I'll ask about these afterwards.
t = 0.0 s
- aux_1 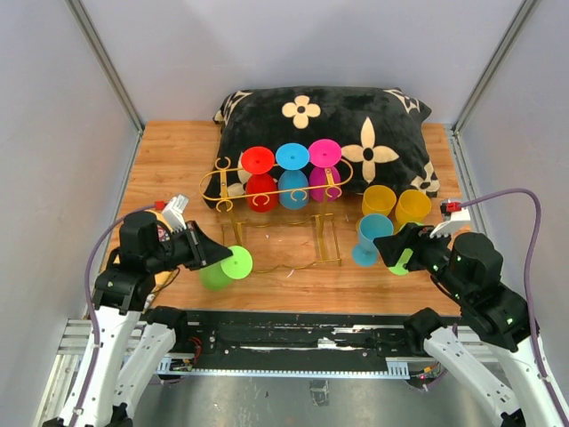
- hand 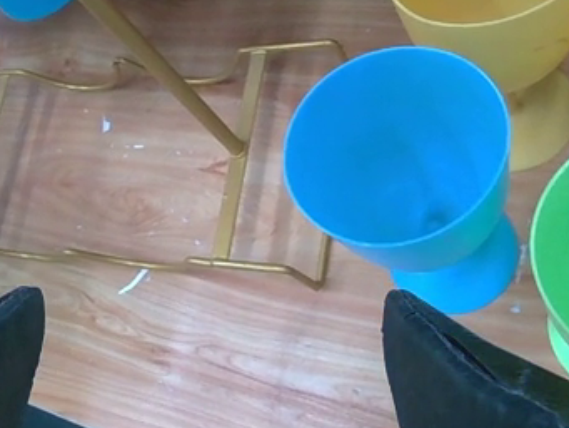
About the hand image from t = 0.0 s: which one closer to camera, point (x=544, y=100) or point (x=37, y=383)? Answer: point (x=544, y=100)
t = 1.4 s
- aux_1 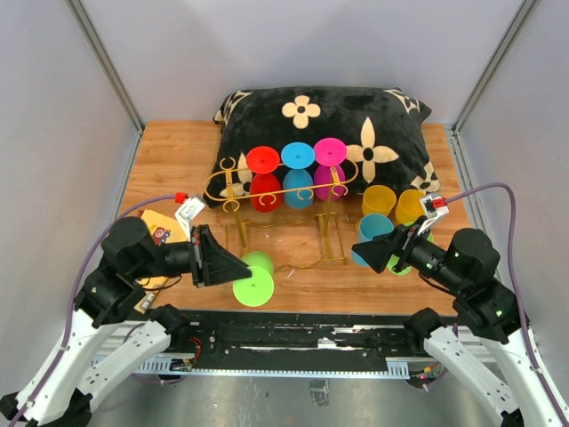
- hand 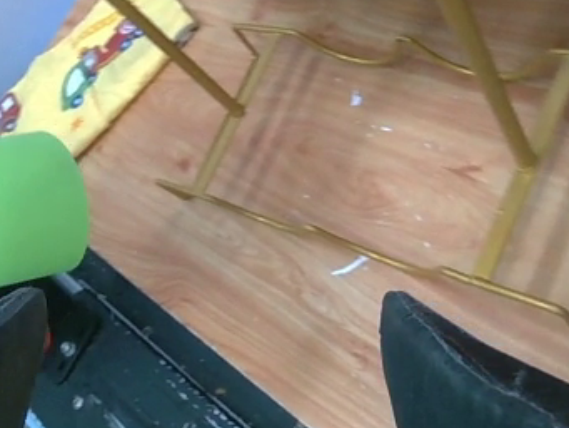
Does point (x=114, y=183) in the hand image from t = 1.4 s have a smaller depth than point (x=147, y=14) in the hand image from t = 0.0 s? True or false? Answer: False.
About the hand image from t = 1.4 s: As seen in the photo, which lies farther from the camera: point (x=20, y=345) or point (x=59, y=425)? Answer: point (x=59, y=425)
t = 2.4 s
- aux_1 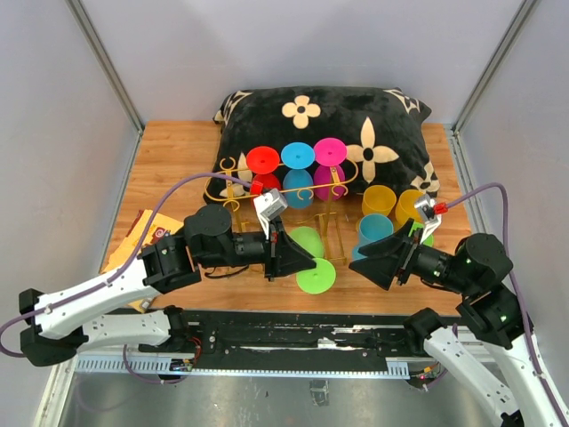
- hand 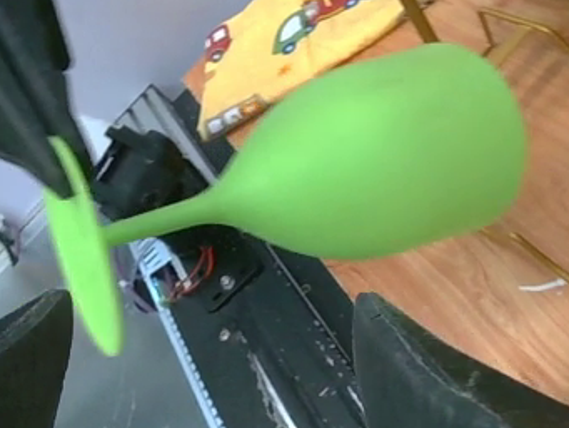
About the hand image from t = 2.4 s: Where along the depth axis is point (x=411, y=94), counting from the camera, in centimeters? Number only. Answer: 23.9
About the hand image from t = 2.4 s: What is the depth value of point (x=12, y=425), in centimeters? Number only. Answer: 10.4
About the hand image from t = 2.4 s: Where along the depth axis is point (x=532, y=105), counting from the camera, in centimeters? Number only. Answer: 52.5
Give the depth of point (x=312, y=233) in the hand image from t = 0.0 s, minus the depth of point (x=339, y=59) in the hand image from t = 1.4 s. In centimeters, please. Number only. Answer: -11.4
